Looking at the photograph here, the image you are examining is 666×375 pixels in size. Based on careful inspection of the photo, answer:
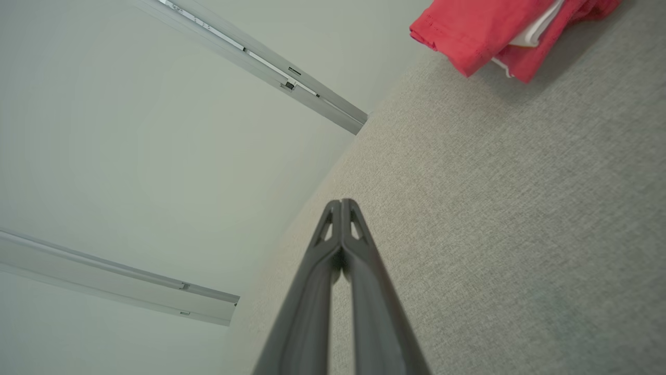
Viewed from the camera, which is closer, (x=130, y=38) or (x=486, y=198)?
(x=486, y=198)

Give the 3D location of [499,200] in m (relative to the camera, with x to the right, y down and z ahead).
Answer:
(0.110, 0.009, 0.166)

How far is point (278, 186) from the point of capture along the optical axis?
79.5 cm

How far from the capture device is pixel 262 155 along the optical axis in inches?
28.64

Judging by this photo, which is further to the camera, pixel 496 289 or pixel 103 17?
pixel 103 17

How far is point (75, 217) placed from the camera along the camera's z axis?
746 millimetres

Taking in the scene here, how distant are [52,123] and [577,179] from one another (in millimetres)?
954

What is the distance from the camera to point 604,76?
14.1cm

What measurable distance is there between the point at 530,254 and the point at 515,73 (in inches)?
4.59

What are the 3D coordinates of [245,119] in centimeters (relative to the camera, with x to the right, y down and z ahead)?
(-22.3, -17.5, 66.6)

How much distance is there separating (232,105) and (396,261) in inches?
23.01

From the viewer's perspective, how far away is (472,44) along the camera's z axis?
0.163 m

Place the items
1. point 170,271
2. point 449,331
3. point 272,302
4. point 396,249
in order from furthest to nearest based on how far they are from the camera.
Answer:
point 170,271, point 272,302, point 396,249, point 449,331

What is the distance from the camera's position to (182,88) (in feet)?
1.973

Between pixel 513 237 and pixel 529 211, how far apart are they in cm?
1.8

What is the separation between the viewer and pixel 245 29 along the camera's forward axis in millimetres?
553

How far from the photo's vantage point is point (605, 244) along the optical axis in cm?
11.5

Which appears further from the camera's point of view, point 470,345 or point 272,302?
point 272,302

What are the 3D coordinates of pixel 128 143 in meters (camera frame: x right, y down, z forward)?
(-0.528, -0.113, 0.652)

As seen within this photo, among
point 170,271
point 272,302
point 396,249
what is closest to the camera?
point 396,249

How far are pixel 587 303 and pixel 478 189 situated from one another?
0.087 m

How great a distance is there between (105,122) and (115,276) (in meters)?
0.617

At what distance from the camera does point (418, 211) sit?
22.2 centimetres
